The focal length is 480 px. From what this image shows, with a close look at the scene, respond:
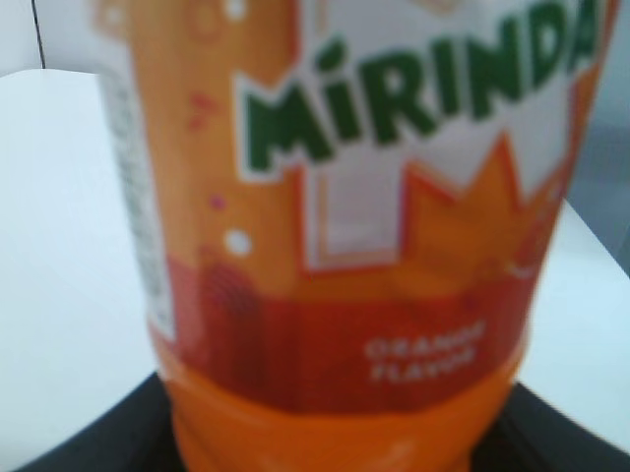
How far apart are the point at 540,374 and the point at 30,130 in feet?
1.342

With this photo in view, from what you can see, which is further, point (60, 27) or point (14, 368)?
point (60, 27)

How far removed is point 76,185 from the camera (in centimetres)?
34.8

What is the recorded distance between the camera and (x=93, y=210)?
327mm

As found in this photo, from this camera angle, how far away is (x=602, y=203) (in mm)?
551

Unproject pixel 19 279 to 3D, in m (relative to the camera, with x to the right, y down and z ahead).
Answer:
(-0.163, 0.032, 0.266)

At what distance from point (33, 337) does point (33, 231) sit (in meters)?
0.089

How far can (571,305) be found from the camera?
11.94 inches

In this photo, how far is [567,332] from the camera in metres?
0.281

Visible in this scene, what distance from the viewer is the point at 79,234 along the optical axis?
1.005 ft

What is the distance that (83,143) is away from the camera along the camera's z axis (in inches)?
15.64

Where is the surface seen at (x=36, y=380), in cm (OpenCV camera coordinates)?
(-12.6, 7.1, 21.8)

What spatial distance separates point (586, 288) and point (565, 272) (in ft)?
0.053

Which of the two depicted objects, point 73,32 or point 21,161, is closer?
point 21,161

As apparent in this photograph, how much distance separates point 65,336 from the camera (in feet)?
0.789

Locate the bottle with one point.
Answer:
(354,247)

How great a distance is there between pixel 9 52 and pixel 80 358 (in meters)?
0.445

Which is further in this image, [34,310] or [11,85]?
[11,85]
